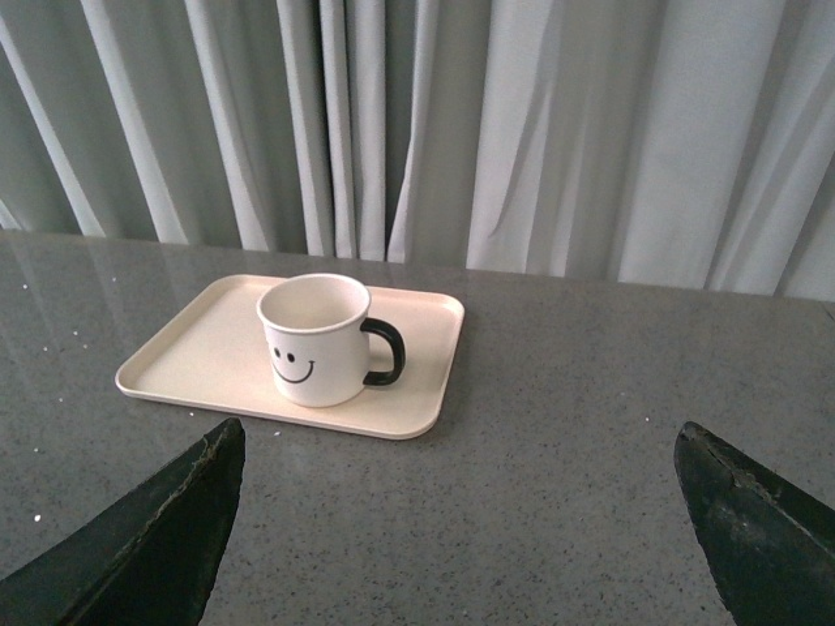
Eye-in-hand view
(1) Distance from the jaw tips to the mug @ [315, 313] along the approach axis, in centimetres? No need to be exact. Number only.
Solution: 34
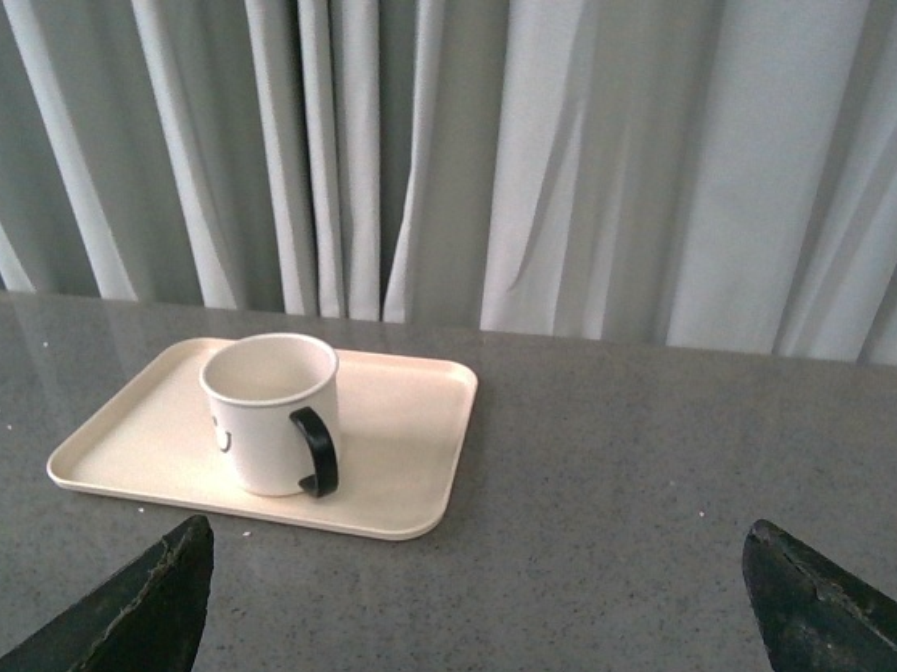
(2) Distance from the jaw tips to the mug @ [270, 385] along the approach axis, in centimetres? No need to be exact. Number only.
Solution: 34
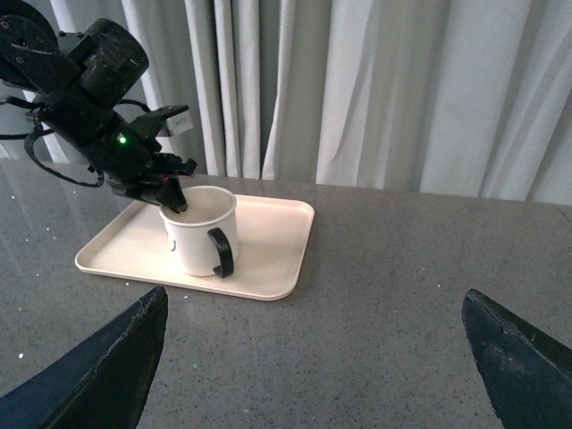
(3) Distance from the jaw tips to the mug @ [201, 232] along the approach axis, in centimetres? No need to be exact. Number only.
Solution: 27
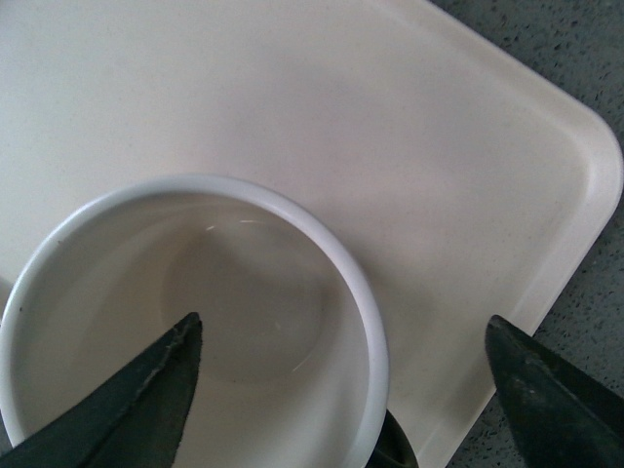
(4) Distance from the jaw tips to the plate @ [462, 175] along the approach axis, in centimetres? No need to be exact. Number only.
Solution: 10
